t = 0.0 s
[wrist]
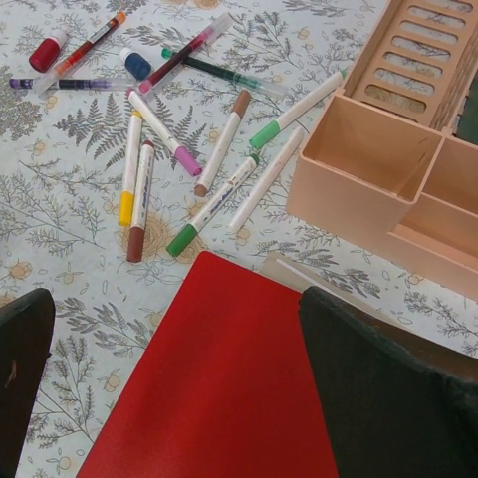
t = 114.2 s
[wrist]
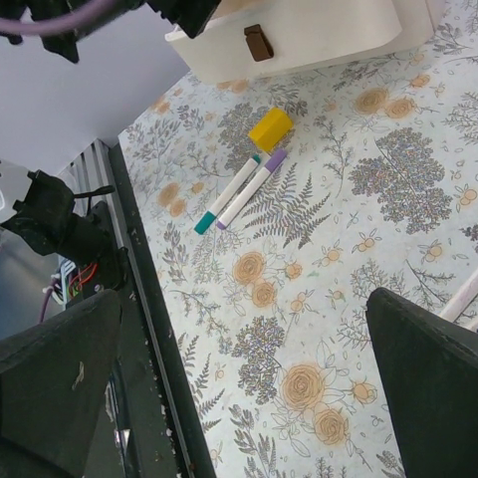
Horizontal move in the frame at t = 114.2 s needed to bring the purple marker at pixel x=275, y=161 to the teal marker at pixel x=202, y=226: left.
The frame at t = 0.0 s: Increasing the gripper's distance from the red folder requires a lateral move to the left.
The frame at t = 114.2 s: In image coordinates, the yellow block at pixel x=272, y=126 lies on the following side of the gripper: right.
